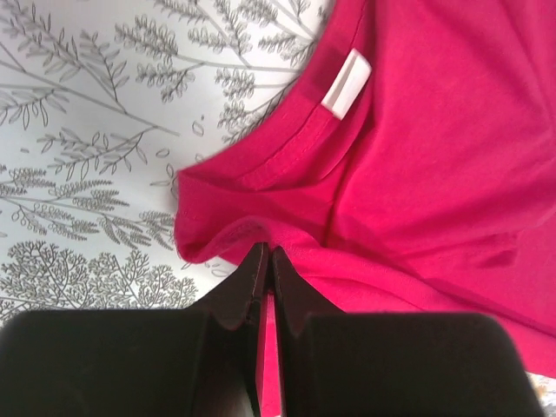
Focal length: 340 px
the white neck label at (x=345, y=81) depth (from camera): 0.15 m
